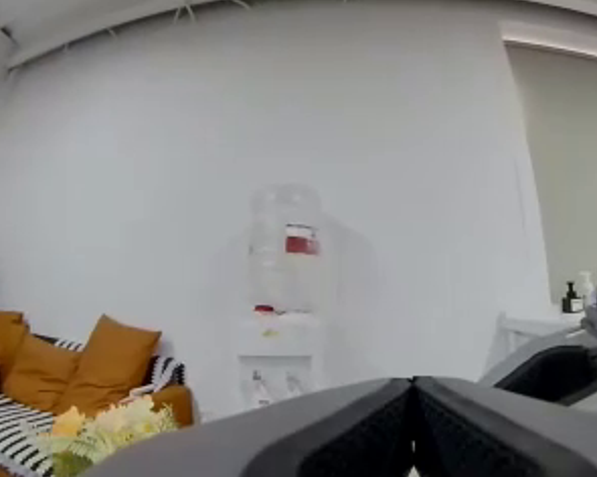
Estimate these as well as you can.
Looking at this photo, what's the depth of the spot at [136, 132]? Measure in metres.
I'd estimate 1.87 m.

What's the distance from my viewpoint to the spot at [312, 69]? Measure in metres.
1.63 m, roughly.

What's the z-distance of the spot at [361, 298] from the camera? Measure in metres.
Approximately 1.31 m.

Can you measure the spot at [312, 69] to the spot at [144, 304]? Measure in metres.
Somewhere around 1.53 m.

I'm wondering how far the spot at [195, 47] is from the spot at [187, 249]. Measure in metres.
Best guess: 1.35 m.

For this image, determine the depth of the spot at [187, 249]. Measure in metres.
The spot at [187, 249] sits about 1.59 m away.

Estimate the camera's range to the spot at [195, 47]. Measure in metres.
About 1.92 m from the camera.

Would you say the spot at [144, 304] lies more than 0.98 m from where the camera is? Return a boolean.
True

